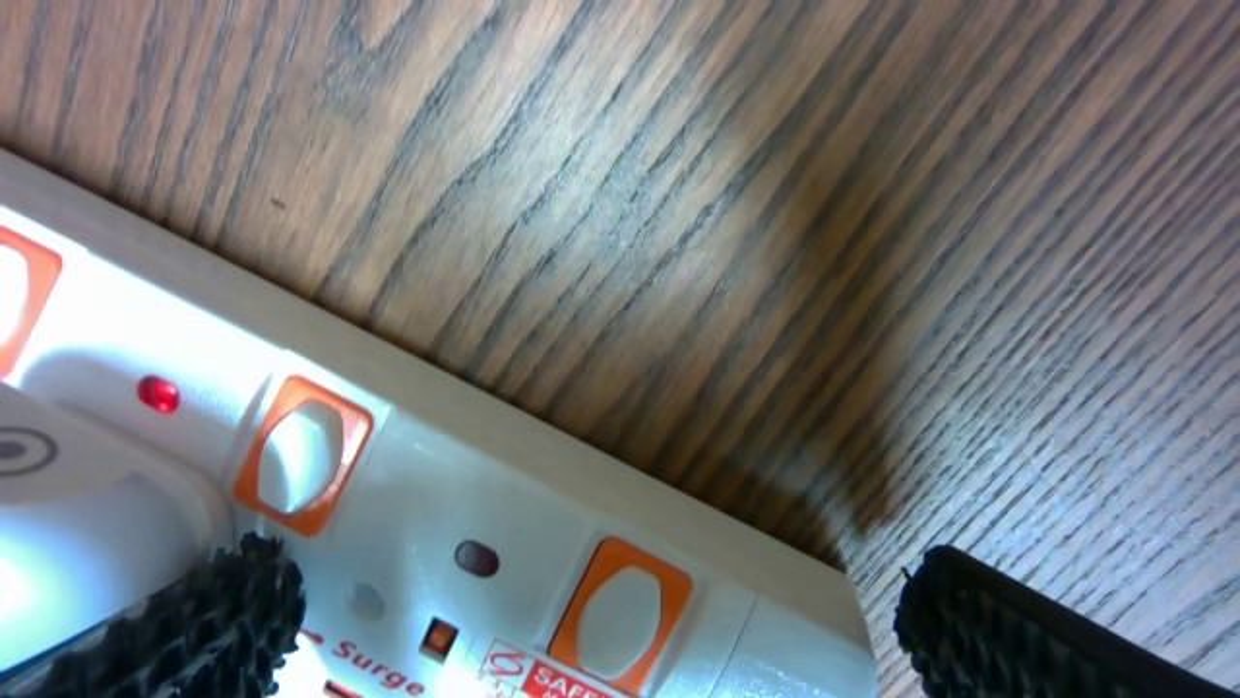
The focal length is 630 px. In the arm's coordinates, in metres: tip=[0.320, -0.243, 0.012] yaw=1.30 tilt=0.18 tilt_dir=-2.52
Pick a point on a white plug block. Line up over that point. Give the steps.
White plug block: pixel (303, 446)
Spot straight below the gripper: (613, 576)
Error right in the picture: about -0.047 m
Error up in the picture: about 0.019 m
Picture right, in the arm's axes = (cos(yaw), sin(yaw)) = (cos(1.30), sin(1.30)) = (0.267, 0.964)
Picture up, in the arm's axes = (-sin(yaw), cos(yaw)) = (-0.964, 0.267)
Move = error right * picture right + error up * picture up = -0.047 * (0.267, 0.964) + 0.019 * (-0.964, 0.267) = (-0.031, -0.040) m
Target = tip + move = (0.320, -0.243) + (-0.031, -0.040) = (0.289, -0.283) m
Distance to move = sqrt((-0.031)^2 + (-0.040)^2) = 0.051 m
Lined up to begin with (within 0.02 m)? 0.051 >= 0.02, so no
